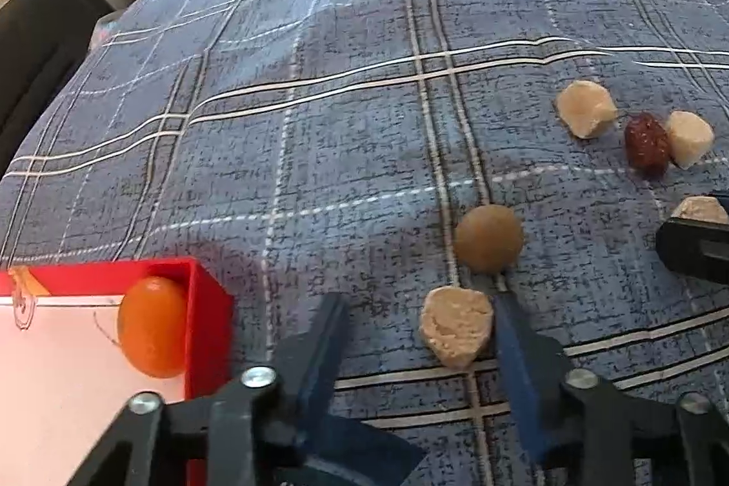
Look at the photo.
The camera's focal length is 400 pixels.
the orange at 151,315 camera range: 4.1 in
the round brown fruit at 488,237 span across: 0.9 in
d(the round brown fruit at 488,237, the tan chunk at 455,324): 1.2 in
